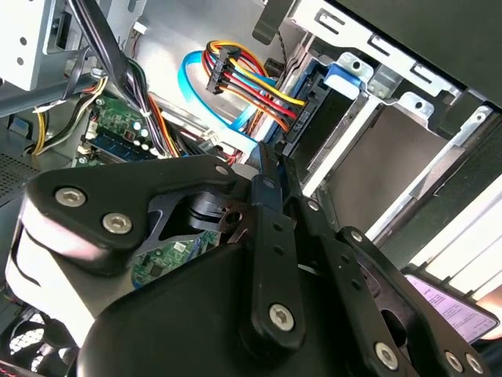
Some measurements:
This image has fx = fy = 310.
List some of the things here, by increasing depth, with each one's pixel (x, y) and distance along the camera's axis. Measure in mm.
- multicolored power cable: [241, 79], 157 mm
- black cable bundle: [129, 78], 231 mm
- green circuit board: [115, 116], 312 mm
- black computer fan: [38, 342], 314 mm
- green circuit board: [147, 267], 402 mm

